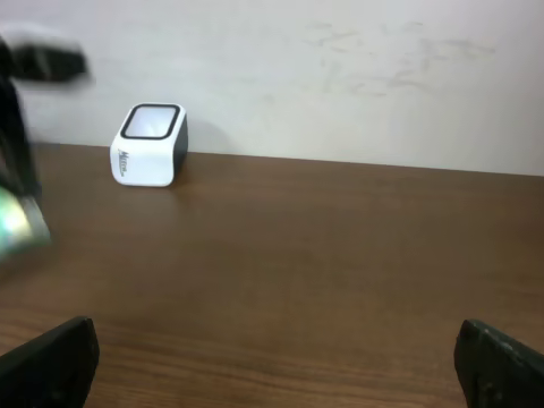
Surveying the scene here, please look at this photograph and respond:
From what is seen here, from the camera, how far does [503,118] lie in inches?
21.76

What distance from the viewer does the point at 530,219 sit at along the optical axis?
47.8cm

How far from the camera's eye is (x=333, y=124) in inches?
23.33

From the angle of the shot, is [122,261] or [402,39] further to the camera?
[402,39]

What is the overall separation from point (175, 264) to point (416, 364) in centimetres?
24.3

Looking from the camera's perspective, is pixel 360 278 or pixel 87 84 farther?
pixel 87 84

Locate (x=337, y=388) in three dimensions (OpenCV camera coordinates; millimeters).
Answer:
(48, 134, 267)

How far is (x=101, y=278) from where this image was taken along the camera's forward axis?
36.5 cm

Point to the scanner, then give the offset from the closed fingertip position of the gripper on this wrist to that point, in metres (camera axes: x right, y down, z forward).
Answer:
(150, 144), offset (-0.170, -0.117, 0.417)

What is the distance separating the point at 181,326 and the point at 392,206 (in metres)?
0.318

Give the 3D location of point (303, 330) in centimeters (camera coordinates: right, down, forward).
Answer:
(2.7, 10.7, 31.2)

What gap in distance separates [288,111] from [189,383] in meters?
0.437

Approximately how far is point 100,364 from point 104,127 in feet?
1.573

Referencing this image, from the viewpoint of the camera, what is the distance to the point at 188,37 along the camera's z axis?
557mm

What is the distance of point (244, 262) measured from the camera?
1.278ft

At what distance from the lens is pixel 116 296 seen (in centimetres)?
34.3

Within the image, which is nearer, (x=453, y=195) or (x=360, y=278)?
(x=360, y=278)

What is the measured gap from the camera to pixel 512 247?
16.60 inches
